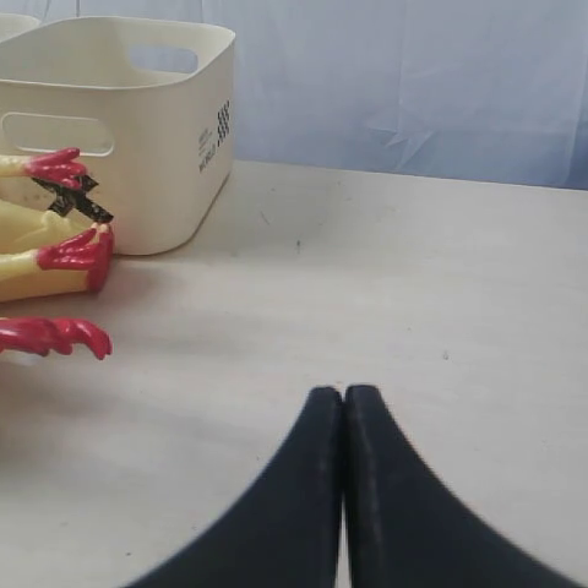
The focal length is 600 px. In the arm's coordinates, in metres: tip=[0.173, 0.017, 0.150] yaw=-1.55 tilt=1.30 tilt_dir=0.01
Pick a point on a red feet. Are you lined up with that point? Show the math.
Red feet: at (58, 333)
Going straight down, the gripper lands: below the picture
Offset right in the picture ~ -0.130 m
Offset up in the picture ~ 0.139 m
Picture right, in the arm's axes = (cos(yaw), sin(yaw)) = (cos(-1.55), sin(-1.55)) = (0.021, -1.000)
Picture up, in the arm's axes = (-sin(yaw), cos(yaw)) = (1.000, 0.021)
Move = offset right * picture right + offset up * picture up = -0.130 * (0.021, -1.000) + 0.139 * (1.000, 0.021) = (0.136, 0.133) m
Target = tip + move = (0.173, 0.017) + (0.136, 0.133) = (0.309, 0.150) m
Distance to move = sqrt(0.136**2 + 0.133**2) = 0.190 m
Lined up (within 0.02 m)? 0.190 >= 0.02, so no
